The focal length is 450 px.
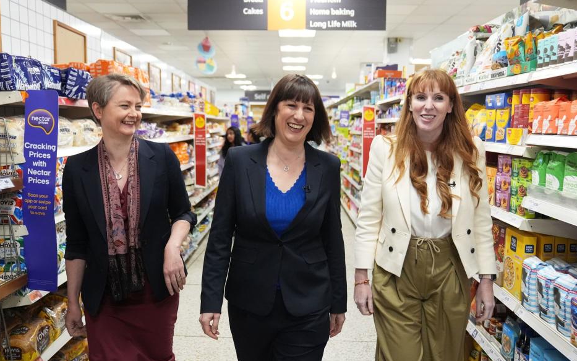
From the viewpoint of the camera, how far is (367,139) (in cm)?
651

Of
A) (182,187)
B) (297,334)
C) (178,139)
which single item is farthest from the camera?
(178,139)

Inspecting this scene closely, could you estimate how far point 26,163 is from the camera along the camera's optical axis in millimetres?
1988

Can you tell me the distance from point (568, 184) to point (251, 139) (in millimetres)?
5077

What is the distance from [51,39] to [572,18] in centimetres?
396

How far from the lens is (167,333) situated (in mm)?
2013

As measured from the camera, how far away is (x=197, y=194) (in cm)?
640

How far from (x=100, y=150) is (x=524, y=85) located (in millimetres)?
2279

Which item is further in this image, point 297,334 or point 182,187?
point 182,187

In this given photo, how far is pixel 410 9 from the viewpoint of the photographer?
28.4ft

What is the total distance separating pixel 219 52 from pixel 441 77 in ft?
41.4

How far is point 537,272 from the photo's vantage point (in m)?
2.04

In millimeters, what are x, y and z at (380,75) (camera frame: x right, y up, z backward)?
(1379, 1564, -6706)

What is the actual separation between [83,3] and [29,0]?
5062 mm

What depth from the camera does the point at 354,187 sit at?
8.95 metres

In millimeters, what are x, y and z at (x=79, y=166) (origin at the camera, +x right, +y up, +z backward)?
(-849, 55, -1818)

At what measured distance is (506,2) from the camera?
26.5 feet

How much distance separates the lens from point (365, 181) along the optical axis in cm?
201

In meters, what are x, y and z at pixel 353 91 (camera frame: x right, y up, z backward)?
(1.29, 1.76, -8.92)

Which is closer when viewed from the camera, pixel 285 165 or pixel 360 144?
pixel 285 165

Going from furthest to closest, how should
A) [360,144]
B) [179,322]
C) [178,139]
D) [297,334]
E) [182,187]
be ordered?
[360,144] → [178,139] → [179,322] → [182,187] → [297,334]

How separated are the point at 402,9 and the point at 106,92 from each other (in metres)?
7.98

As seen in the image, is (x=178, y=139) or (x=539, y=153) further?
(x=178, y=139)
